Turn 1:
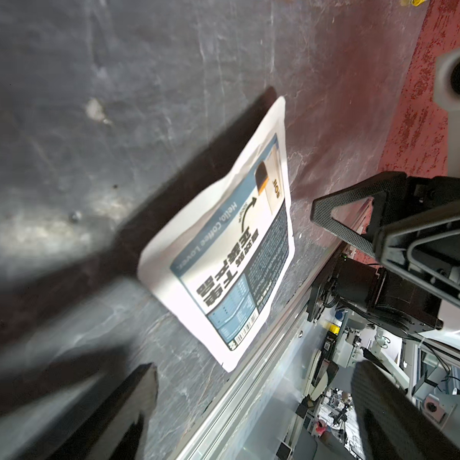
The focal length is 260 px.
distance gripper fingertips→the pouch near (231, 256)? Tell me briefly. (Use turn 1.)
I estimate 46 millimeters.
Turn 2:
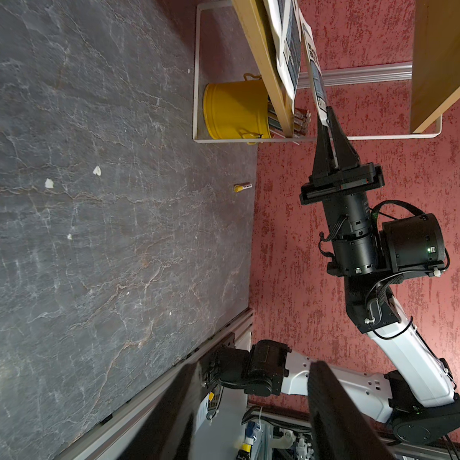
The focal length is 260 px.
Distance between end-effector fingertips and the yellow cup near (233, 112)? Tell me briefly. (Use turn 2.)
The gap is 422 millimeters.
